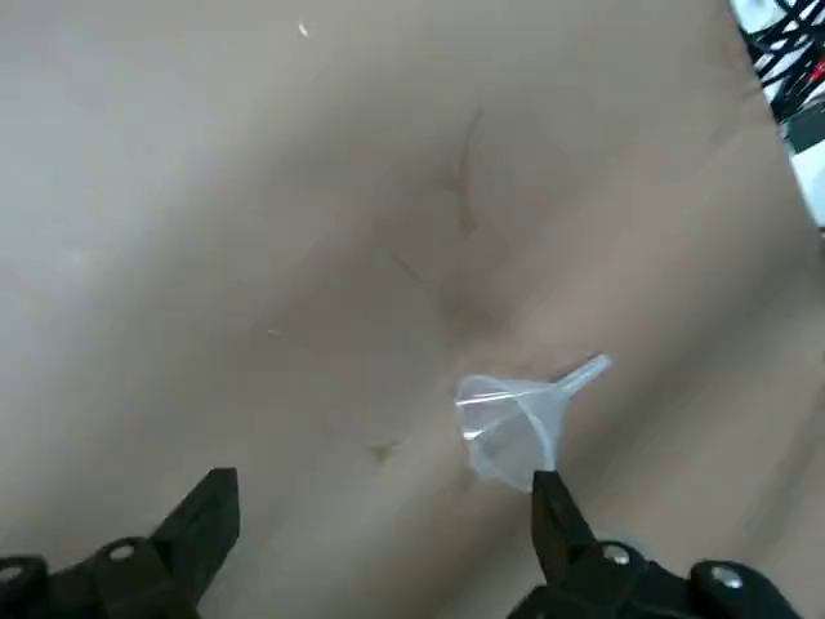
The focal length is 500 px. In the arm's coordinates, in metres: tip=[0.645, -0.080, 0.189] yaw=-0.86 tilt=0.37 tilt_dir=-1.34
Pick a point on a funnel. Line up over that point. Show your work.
Funnel: at (511, 418)
Spot straight below the gripper: (315, 317)
Gap right in the picture ~ 0.148 m
Gap up in the picture ~ -0.099 m
Picture right, in the arm's axes = (cos(yaw), sin(yaw)) = (cos(-0.86), sin(-0.86)) = (0.652, -0.758)
Picture up, in the arm's axes = (-sin(yaw), cos(yaw)) = (0.758, 0.652)
Move = gap right * picture right + gap up * picture up = 0.148 * (0.652, -0.758) + (-0.099) * (0.758, 0.652) = (0.021, -0.177) m
Goal = tip + move = (0.645, -0.080) + (0.021, -0.177) = (0.666, -0.257) m
Length of the move = sqrt(0.021**2 + (-0.177)**2) = 0.178 m
Already lined up (within 0.02 m)? 0.178 >= 0.02, so no
